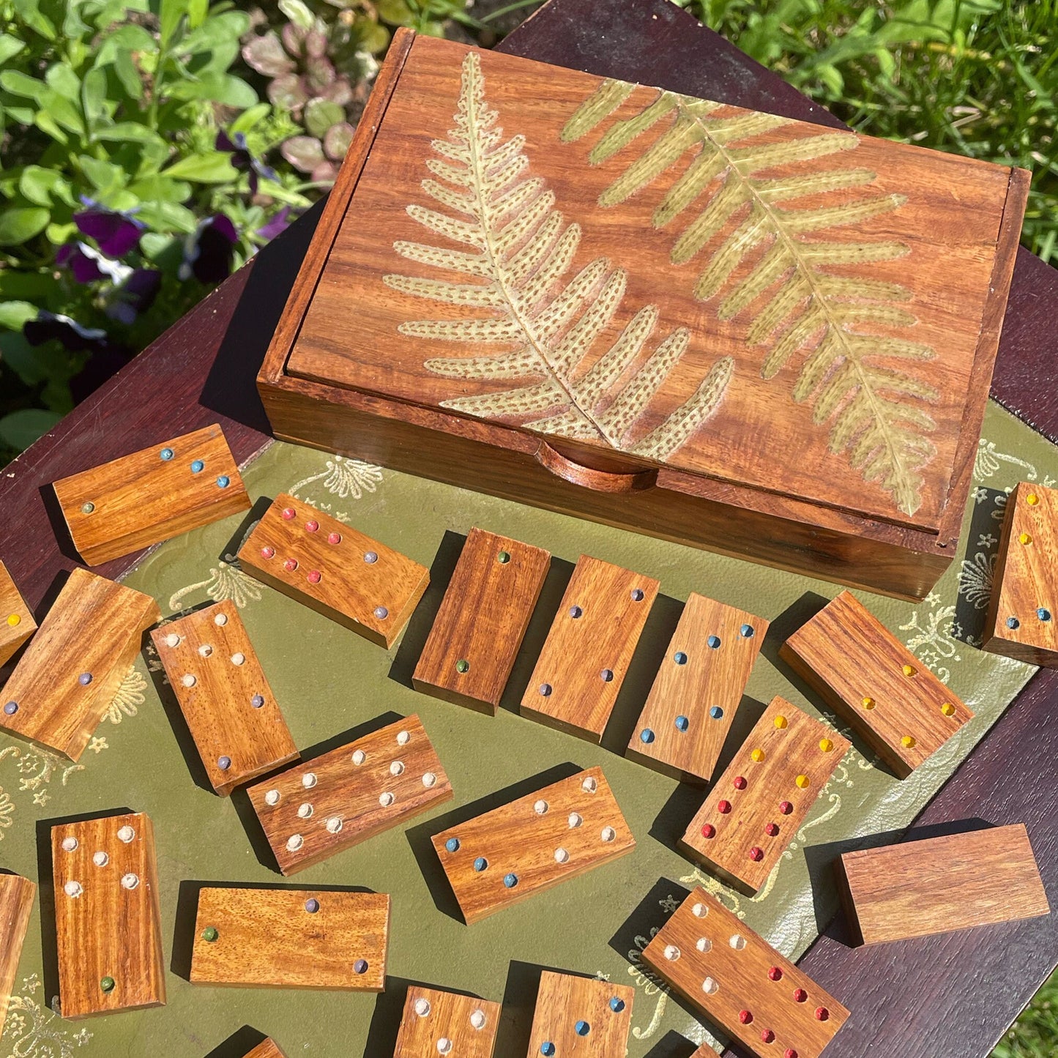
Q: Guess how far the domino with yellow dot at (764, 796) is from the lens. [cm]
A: It's about 41.3 cm away.
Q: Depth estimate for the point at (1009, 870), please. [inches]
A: I'd estimate 16.1 in.
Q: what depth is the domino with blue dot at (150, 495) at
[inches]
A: It's about 17.1 in away.
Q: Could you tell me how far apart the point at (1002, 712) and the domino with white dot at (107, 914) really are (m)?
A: Somewhere around 0.236 m.
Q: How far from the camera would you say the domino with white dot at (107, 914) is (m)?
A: That's 0.401 m.
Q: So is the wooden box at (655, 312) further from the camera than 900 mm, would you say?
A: no
